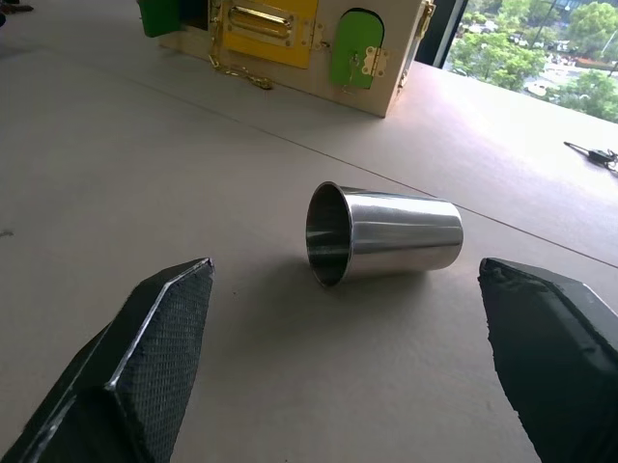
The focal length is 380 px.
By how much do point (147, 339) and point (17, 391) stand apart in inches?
5.42

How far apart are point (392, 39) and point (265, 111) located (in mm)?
145

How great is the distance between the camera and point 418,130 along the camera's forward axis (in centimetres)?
40.5

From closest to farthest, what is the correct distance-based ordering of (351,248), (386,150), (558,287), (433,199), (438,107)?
(558,287) < (351,248) < (433,199) < (386,150) < (438,107)

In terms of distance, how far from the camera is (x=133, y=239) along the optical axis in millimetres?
229

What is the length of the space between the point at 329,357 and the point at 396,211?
0.273ft

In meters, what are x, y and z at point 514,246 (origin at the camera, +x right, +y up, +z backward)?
(0.154, -0.012, -0.280)

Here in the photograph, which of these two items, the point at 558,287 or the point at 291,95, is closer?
the point at 558,287

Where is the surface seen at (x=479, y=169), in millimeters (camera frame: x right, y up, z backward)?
(165, 59, -363)

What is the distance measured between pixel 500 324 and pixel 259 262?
0.523 ft

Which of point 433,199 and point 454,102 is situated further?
point 454,102

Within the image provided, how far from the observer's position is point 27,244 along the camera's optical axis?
8.39 inches

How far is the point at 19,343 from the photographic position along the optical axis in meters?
0.170

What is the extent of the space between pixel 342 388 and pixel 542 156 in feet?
1.185

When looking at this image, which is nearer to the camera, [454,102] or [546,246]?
[546,246]

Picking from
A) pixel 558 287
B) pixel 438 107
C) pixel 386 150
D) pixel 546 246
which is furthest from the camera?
pixel 438 107

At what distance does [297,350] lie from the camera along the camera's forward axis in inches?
7.47

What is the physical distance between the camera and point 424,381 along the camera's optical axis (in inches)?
7.33

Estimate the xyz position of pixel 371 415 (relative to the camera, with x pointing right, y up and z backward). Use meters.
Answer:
(0.029, -0.083, -0.170)

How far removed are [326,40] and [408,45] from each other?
84mm

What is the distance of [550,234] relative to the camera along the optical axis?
0.299 m

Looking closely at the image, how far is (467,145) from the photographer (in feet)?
1.303

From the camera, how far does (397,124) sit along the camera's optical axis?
407 millimetres
